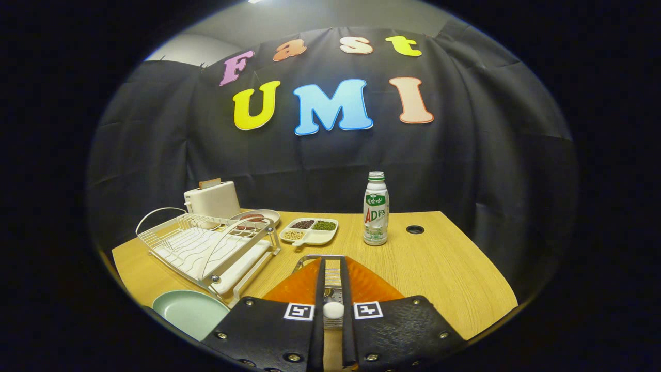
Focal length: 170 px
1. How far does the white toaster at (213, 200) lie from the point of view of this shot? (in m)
0.493 m.
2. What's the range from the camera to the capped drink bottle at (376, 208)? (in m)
0.367 m.
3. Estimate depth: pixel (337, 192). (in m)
0.733 m.
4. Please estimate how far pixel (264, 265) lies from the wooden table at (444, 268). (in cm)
37.7 cm.
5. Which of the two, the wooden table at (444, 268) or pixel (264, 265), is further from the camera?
Pixel (264, 265).
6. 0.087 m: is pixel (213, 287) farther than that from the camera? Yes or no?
Yes.
